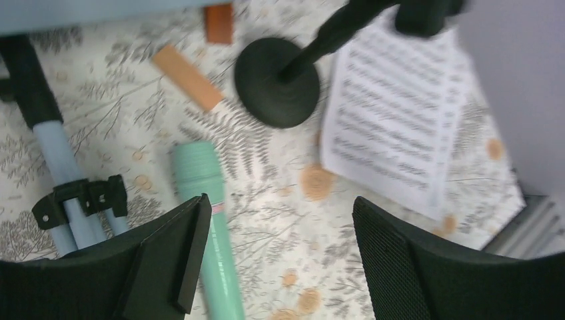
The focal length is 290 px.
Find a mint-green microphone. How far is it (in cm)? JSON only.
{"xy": [196, 168], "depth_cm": 26.0}
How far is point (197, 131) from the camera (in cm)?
30.4
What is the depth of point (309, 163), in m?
0.354
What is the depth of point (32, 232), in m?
0.242
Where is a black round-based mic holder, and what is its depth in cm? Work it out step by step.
Pixel: (279, 100)
Edge pixels: (247, 46), (306, 119)
Size in the image = sqrt((306 - 247)^2 + (119 - 46)^2) = 94 px
Physical size ≈ 10.6 cm
Depth = focal length * physical size / size in the image = 290 * 10.6 / 94 = 32.7 cm
